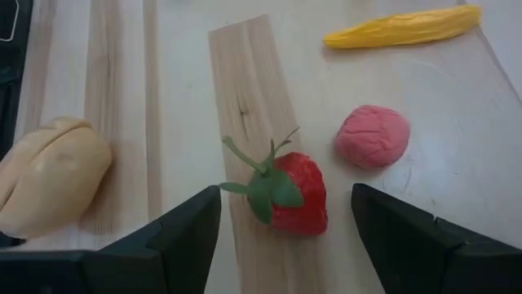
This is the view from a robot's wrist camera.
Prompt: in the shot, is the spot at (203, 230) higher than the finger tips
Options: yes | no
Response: no

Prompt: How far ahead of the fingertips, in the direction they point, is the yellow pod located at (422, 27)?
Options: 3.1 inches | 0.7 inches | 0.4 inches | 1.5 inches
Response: 1.5 inches

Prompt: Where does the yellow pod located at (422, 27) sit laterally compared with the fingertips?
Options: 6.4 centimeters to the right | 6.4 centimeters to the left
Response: 6.4 centimeters to the right

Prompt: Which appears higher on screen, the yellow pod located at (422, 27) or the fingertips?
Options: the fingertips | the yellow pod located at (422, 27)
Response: the yellow pod located at (422, 27)

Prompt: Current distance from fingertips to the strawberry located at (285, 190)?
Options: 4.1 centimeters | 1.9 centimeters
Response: 1.9 centimeters

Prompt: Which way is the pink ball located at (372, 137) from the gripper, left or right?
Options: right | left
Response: right

